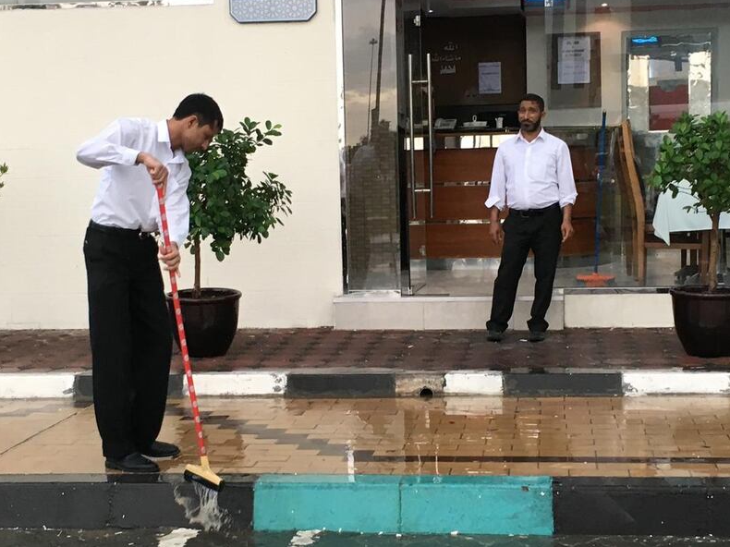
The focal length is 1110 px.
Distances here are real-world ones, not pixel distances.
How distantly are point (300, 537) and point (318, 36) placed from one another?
5.21m

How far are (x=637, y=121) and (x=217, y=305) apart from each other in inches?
164

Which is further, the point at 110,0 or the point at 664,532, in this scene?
the point at 110,0

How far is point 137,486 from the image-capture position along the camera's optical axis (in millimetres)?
5025

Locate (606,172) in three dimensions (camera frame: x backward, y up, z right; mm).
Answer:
(-9802, 896, 2139)

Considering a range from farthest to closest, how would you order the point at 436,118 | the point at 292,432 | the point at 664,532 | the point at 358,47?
the point at 436,118
the point at 358,47
the point at 292,432
the point at 664,532

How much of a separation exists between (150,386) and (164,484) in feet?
1.87

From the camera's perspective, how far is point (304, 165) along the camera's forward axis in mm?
9078

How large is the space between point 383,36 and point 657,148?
2578mm

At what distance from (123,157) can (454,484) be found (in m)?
2.02

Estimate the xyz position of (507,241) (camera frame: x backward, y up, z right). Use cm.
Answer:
(-818, 24, 105)

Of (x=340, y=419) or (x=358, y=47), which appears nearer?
(x=340, y=419)

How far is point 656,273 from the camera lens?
919 cm

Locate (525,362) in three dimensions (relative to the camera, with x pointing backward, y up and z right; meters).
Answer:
(-7.45, -0.60, 1.08)

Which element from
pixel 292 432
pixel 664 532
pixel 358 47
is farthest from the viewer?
pixel 358 47

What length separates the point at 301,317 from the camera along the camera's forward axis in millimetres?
9204

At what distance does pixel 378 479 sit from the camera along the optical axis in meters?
4.99

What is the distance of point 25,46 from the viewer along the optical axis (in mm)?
9220

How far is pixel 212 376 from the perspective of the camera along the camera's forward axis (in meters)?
7.27

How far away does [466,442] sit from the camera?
5.79 metres

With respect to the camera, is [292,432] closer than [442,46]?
Yes

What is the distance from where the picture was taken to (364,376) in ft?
23.5

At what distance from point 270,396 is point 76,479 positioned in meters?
2.21
